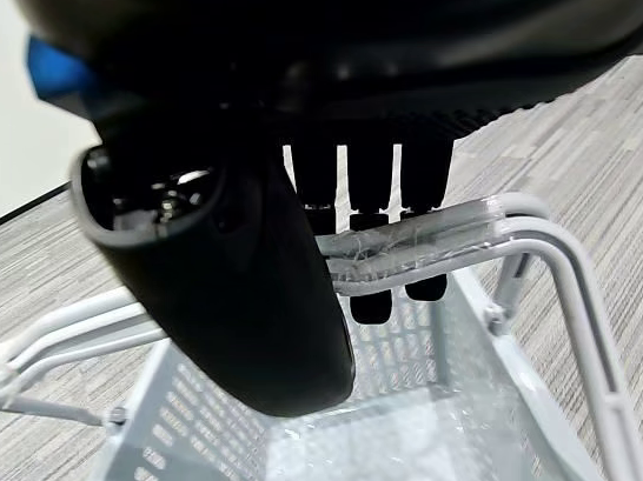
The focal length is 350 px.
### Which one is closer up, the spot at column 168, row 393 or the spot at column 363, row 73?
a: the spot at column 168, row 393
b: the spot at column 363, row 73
b

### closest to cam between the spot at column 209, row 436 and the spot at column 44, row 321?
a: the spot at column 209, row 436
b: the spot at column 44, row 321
b

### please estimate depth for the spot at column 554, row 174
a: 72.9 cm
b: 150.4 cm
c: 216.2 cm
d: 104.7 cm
d

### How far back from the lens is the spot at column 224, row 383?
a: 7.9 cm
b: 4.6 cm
a

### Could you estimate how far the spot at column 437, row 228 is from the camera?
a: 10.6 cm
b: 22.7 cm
a

